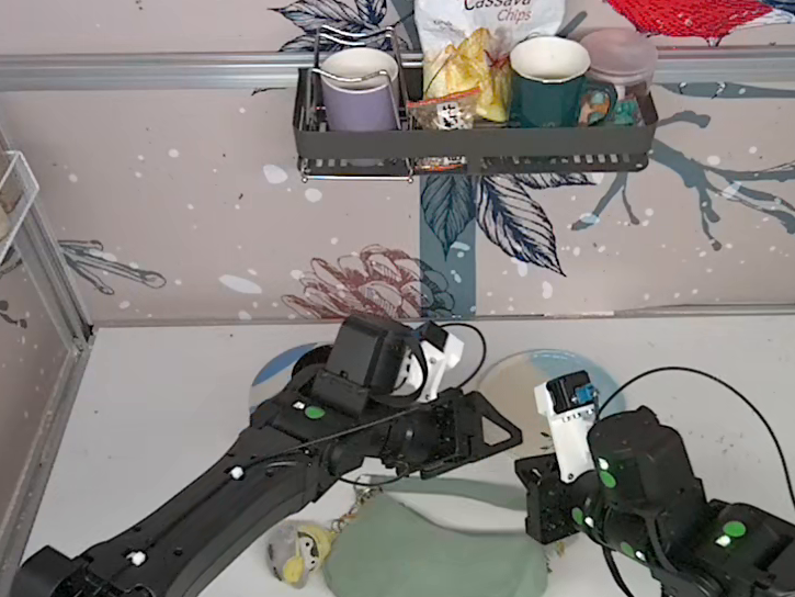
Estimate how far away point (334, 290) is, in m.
1.247
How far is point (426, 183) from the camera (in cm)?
113.4
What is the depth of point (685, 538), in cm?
61.0
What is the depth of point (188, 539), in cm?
51.2
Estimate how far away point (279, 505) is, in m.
0.584
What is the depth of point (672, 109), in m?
1.040
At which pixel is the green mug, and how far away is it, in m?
(552, 80), 0.812 m
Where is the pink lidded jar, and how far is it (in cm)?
(624, 60), 86.0 cm
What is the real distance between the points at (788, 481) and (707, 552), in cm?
10.5
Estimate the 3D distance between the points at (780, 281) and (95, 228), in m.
1.042
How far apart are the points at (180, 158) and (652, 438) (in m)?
0.775
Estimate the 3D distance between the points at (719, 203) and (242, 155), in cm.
68.5
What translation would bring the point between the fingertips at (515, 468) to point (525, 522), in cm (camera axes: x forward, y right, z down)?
-7.9, -0.1, 4.2
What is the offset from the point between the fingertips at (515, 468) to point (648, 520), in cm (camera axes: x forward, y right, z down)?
-20.9, 7.3, 1.8
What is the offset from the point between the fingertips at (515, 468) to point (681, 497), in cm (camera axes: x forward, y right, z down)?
-20.2, 10.0, 0.2
